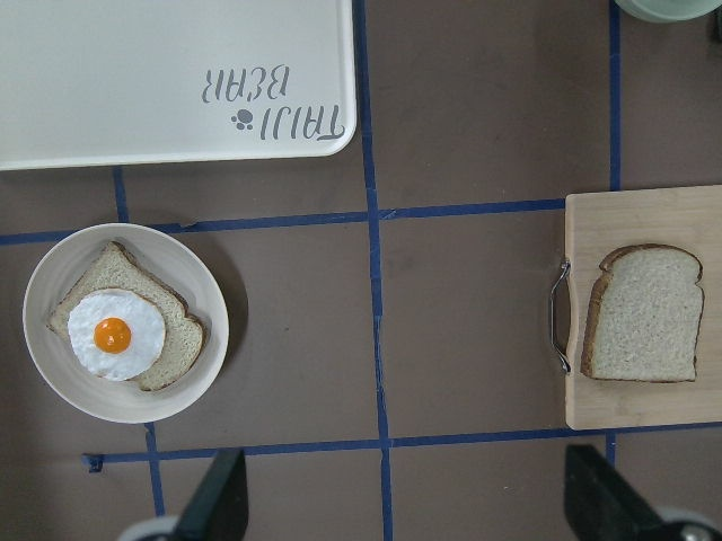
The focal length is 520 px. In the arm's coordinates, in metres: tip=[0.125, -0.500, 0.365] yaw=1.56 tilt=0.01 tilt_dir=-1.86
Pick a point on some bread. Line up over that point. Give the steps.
Bread: at (648, 298)
Where the gripper would land: (380, 295)
Offset right in the image ≈ 0.256 m
Offset up in the image ≈ -0.003 m
Image right, in the arm's axes = (cos(yaw), sin(yaw)) = (cos(1.56), sin(1.56)) = (0.011, 1.000)
Image up, in the arm's axes = (-sin(yaw), cos(yaw)) = (-1.000, 0.011)
Move = offset right × image right + offset up × image up = 0.256 × (0.011, 1.000) + (-0.003) × (-1.000, 0.011) = (0.006, 0.256) m
New position = tip + move = (0.125, -0.500) + (0.006, 0.256) = (0.131, -0.244) m
Length of the move = √(0.006² + 0.256²) = 0.256 m
Lined up before moving (within 0.02 m)? 0.256 ≥ 0.02, so no
